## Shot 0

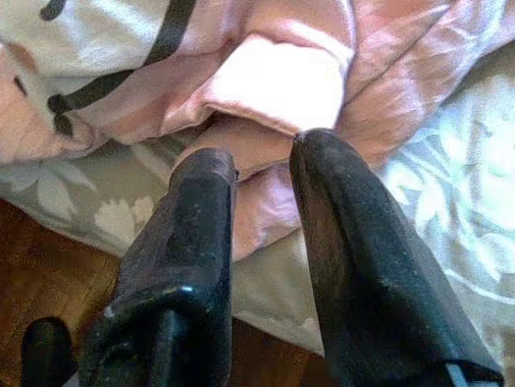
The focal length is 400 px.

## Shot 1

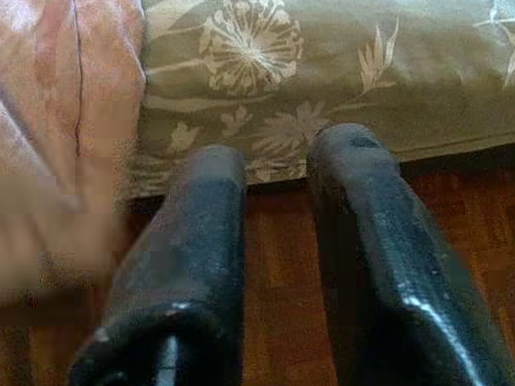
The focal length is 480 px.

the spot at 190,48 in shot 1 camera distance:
35.5cm
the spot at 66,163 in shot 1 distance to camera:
32.5cm
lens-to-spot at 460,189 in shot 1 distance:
109.8cm
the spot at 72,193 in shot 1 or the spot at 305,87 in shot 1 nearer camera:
The spot at 72,193 in shot 1
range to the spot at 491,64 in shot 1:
52.4cm
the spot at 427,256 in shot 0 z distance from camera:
6.2cm
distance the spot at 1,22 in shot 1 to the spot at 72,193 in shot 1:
11.6cm
